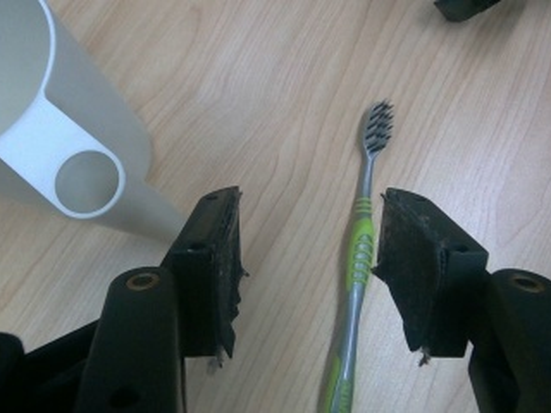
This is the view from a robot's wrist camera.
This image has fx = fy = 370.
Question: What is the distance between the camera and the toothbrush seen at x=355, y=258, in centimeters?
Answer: ~18.8 cm

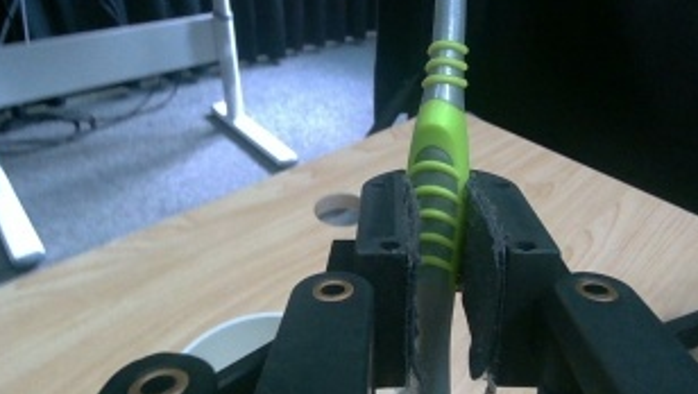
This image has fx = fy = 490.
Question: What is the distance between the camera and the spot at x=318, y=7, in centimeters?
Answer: ~236.4 cm

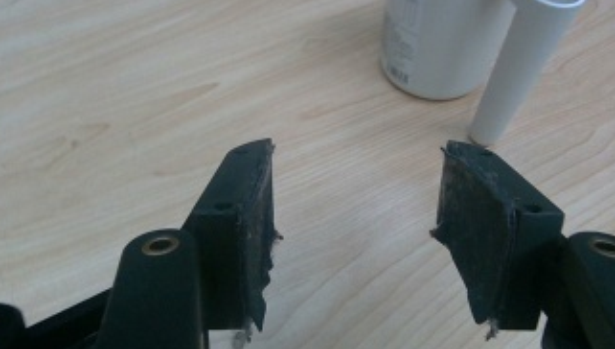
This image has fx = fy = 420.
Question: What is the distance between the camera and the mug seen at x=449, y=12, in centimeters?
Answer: ~20.1 cm

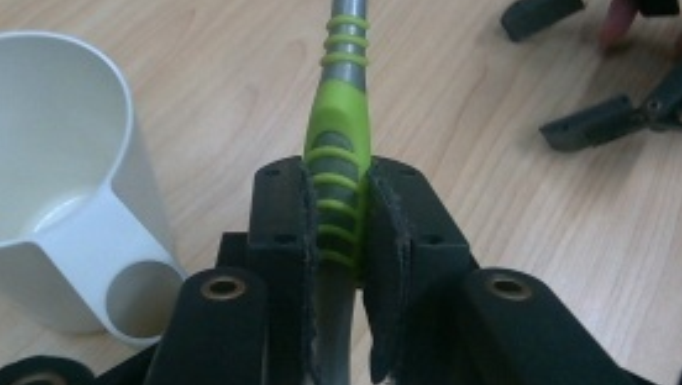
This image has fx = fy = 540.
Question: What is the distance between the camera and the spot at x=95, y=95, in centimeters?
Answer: ~17.4 cm

